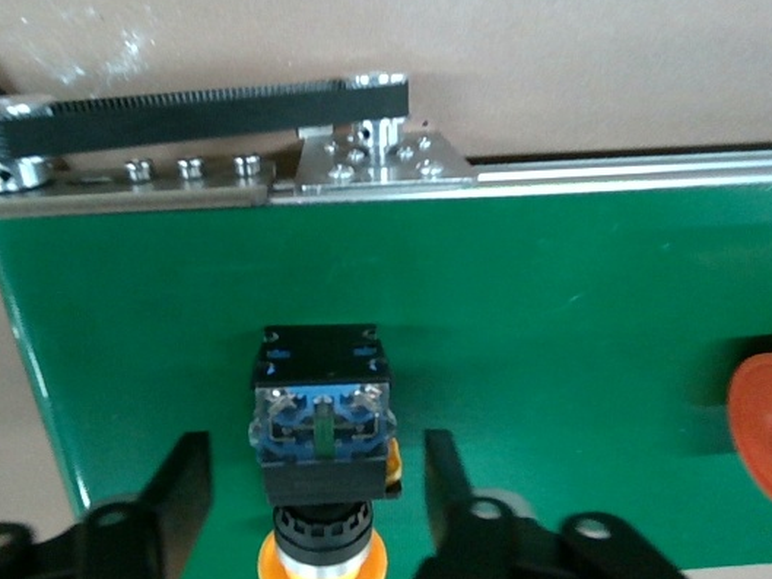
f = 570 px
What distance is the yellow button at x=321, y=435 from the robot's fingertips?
The gap is 2.7 centimetres.
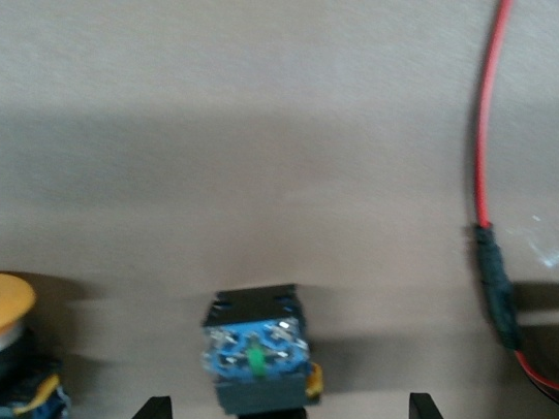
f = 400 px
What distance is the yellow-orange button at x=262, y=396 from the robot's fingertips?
The gap is 2.1 centimetres.
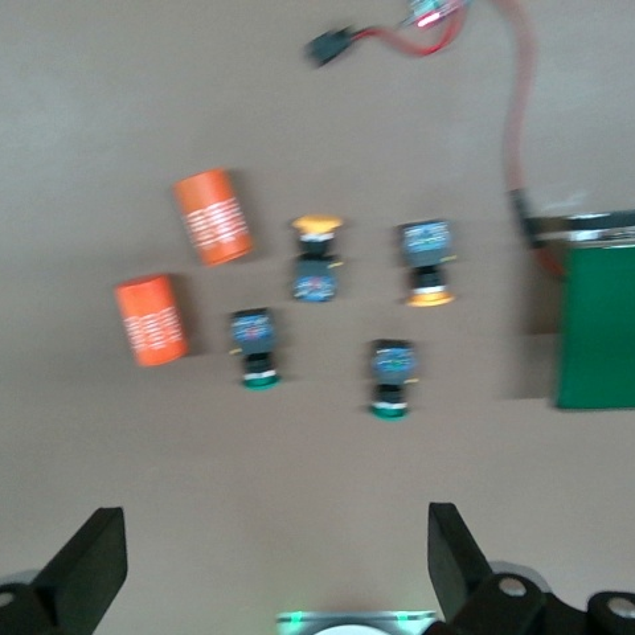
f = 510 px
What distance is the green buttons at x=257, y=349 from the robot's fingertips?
The gap is 34.3 centimetres.
